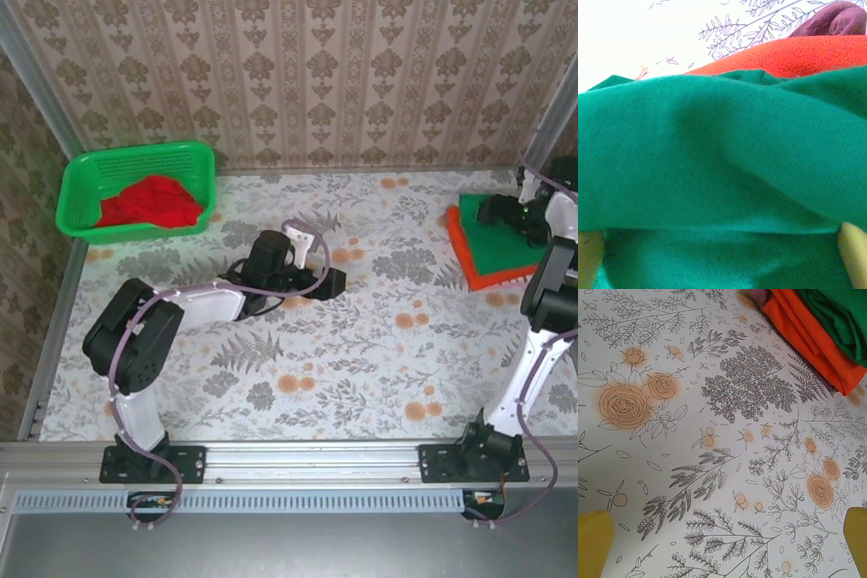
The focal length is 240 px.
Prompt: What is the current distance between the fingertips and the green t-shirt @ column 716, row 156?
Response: about 0.040 m

